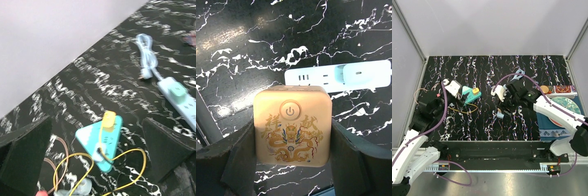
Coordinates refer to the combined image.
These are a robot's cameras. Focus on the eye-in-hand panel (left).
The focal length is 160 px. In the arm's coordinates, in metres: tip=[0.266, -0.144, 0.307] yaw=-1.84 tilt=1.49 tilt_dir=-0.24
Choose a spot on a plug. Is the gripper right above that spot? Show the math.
Plug: pixel (109, 119)
Going straight down, the gripper lands at: (139, 176)
Offset right in the image ≈ -0.049 m
Offset up in the image ≈ 0.121 m
Image right, in the arm's axes = (cos(yaw), sin(yaw)) = (cos(-1.84), sin(-1.84)) = (-0.266, -0.964)
Image up, in the arm's axes = (-sin(yaw), cos(yaw)) = (0.964, -0.266)
Move = offset right × image right + offset up × image up = -0.049 × (-0.266, -0.964) + 0.121 × (0.964, -0.266) = (0.130, 0.015) m
New position = tip + move = (0.266, -0.144) + (0.130, 0.015) = (0.396, -0.129) m
Length of the move = √(0.130² + 0.015²) = 0.131 m
Lined up (within 0.02 m)? 0.131 ≥ 0.02, so no
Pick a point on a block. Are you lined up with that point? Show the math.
Block: pixel (98, 163)
Going straight down, the gripper lands at: (139, 176)
Offset right in the image ≈ -0.092 m
Offset up in the image ≈ 0.030 m
Image right, in the arm's axes = (cos(yaw), sin(yaw)) = (cos(-1.84), sin(-1.84)) = (-0.266, -0.964)
Image up, in the arm's axes = (-sin(yaw), cos(yaw)) = (0.964, -0.266)
Move = offset right × image right + offset up × image up = -0.092 × (-0.266, -0.964) + 0.030 × (0.964, -0.266) = (0.053, 0.081) m
New position = tip + move = (0.266, -0.144) + (0.053, 0.081) = (0.319, -0.063) m
Length of the move = √(0.053² + 0.081²) = 0.097 m
Lined up (within 0.02 m)? 0.097 ≥ 0.02, so no
